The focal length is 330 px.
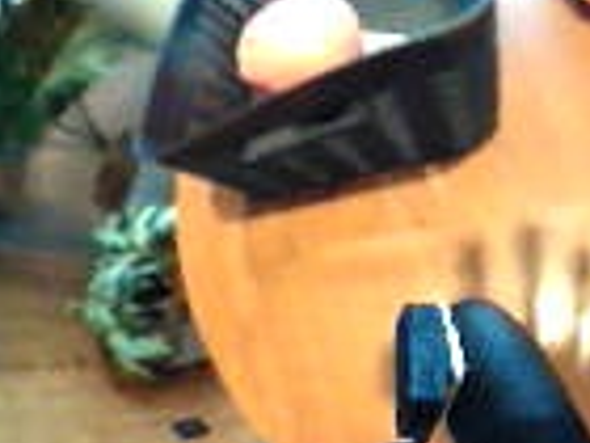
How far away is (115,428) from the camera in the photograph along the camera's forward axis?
67.4 centimetres

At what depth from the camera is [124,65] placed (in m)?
2.150

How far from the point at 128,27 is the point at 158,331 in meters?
1.399

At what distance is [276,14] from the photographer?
11.93 inches

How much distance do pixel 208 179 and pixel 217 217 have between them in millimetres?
118

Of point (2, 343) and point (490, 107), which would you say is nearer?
point (490, 107)

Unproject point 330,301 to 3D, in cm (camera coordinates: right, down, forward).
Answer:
(3.3, 7.0, 28.4)

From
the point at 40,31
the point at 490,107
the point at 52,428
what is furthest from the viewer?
the point at 40,31

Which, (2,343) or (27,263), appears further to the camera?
(27,263)

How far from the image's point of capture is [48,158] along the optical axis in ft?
5.787

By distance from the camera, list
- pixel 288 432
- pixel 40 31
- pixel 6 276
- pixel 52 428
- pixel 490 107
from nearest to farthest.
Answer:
pixel 490 107 < pixel 288 432 < pixel 52 428 < pixel 6 276 < pixel 40 31

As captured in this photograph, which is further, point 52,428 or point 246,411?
point 52,428

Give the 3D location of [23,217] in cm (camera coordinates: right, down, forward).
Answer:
(-167.0, -10.2, 162.2)

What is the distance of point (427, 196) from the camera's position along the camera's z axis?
260 mm

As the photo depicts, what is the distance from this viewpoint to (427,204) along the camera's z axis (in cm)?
25.9

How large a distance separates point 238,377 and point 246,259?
0.429ft

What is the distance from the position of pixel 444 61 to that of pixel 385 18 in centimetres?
23.0

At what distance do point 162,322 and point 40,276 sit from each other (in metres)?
0.978

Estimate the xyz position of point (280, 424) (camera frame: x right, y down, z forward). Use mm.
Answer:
(-10, 194, 276)

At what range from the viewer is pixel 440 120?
21.2cm

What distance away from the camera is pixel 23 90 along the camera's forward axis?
151.6 cm

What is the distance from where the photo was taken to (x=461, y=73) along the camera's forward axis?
173 mm

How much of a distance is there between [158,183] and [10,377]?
1.160m
